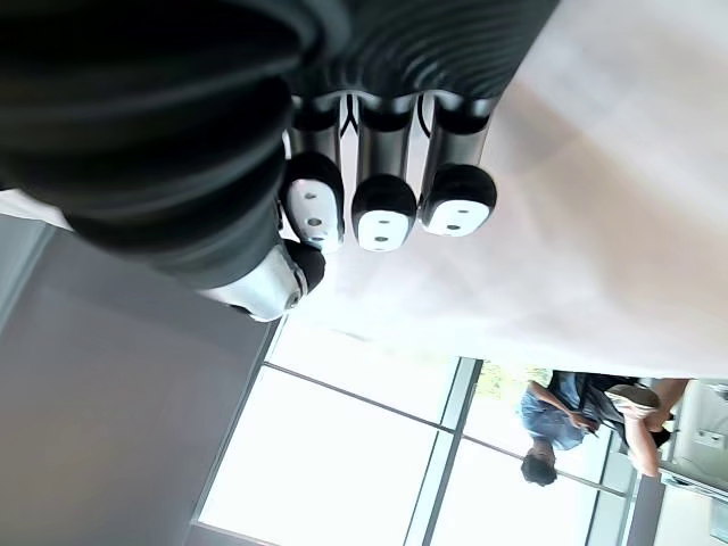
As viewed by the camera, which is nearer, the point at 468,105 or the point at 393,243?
the point at 468,105

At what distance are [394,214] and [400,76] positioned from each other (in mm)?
40

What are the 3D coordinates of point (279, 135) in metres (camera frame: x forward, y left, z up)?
(0.058, 0.013, 0.026)

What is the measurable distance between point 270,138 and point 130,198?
0.074 feet

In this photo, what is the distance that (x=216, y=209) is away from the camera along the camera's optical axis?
0.200 ft

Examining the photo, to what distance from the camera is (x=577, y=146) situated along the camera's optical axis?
153mm

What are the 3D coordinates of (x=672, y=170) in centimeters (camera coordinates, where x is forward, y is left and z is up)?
(14.1, -13.2, 4.9)

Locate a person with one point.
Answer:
(563, 420)

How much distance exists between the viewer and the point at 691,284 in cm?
18.8

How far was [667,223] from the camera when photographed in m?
0.17

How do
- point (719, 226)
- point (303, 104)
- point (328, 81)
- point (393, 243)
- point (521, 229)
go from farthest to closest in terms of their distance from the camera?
point (521, 229) → point (719, 226) → point (393, 243) → point (303, 104) → point (328, 81)

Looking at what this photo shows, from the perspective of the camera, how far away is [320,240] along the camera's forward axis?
12.1 cm

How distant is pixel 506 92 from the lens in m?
0.14

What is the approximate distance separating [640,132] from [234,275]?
0.16 meters

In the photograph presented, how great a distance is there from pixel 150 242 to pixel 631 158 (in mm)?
183

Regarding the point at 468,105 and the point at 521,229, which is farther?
the point at 521,229

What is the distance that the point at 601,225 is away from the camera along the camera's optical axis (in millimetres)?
183

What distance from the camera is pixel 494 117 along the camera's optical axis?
157 millimetres
